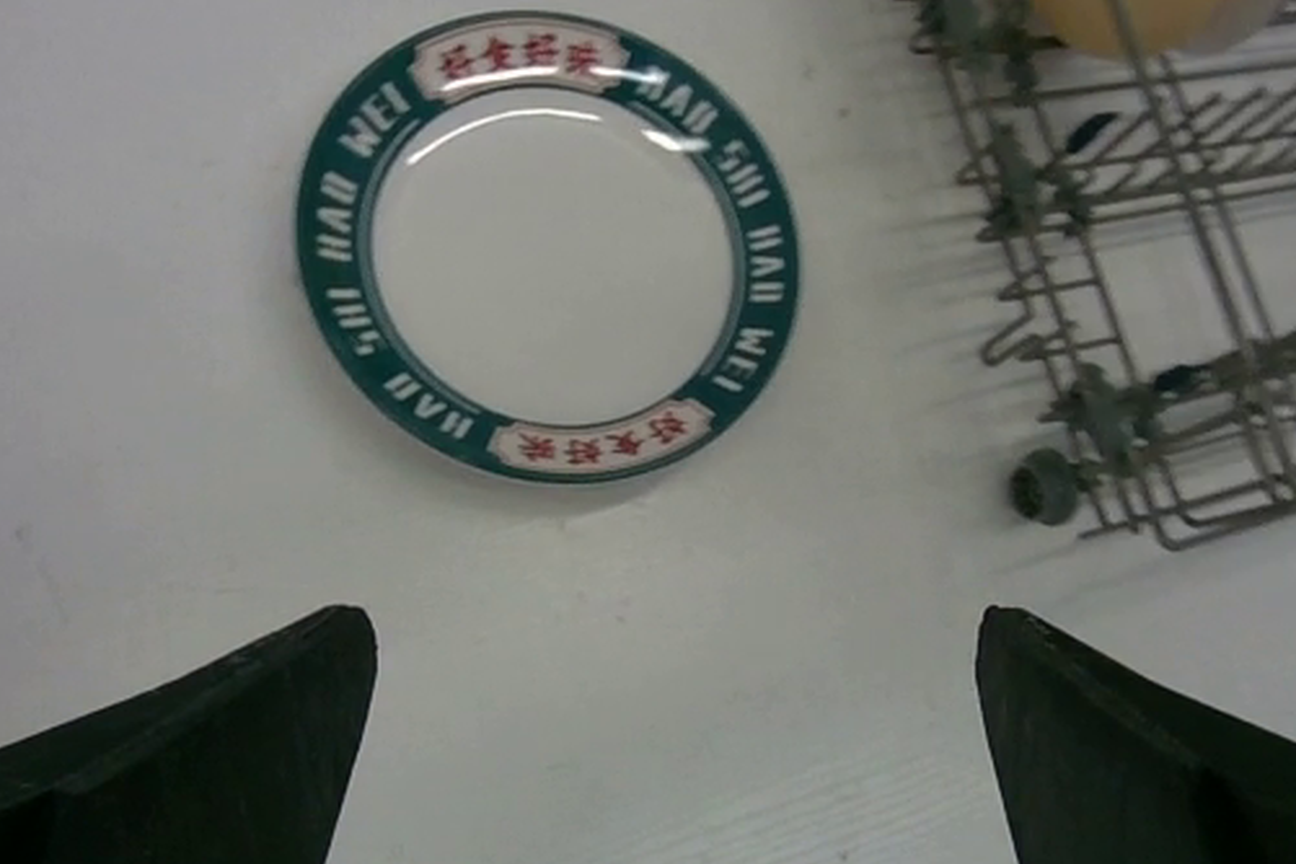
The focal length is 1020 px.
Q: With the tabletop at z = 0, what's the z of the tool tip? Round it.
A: The tips are 27 cm up.
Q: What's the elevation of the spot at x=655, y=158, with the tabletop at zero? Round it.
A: Its height is 2 cm.
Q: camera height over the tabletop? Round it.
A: The camera is at 41 cm.
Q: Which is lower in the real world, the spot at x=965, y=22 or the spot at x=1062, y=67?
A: It's the spot at x=1062, y=67.
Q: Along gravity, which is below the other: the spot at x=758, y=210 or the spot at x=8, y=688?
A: It's the spot at x=8, y=688.
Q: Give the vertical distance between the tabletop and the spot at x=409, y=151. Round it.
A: Its height is 2 cm.
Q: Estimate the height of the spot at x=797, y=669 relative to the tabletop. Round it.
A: It's 0 cm up.
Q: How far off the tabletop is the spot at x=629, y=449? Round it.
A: Its height is 3 cm.
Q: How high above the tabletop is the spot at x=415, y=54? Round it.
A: Its height is 4 cm.
